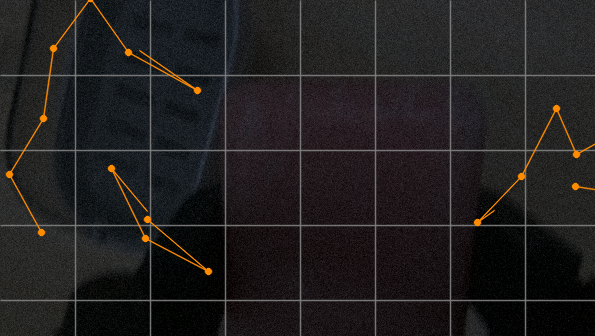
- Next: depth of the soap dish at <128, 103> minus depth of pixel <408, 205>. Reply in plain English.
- The camera's distance to the soap dish at <128, 103> is greater than its distance to pixel <408, 205> by 4.8 inches.
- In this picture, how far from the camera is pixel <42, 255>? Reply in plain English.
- Pixel <42, 255> is at a depth of 9.6 inches.
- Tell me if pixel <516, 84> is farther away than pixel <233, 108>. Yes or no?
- Yes.
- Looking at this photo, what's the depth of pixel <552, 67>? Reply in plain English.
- From where the picture was taken, pixel <552, 67> is about 7.5 inches away.
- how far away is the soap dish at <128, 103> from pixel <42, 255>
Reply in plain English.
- The direct distance between pixel <42, 255> and the soap dish at <128, 103> works out to 4.7 inches.
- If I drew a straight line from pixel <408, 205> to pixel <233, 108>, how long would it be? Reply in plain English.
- A string stretched from pixel <408, 205> to pixel <233, 108> would measure 1.4 inches.
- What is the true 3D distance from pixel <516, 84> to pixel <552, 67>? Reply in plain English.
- The distance separating pixel <516, 84> and pixel <552, 67> is roughly 0.7 inches.
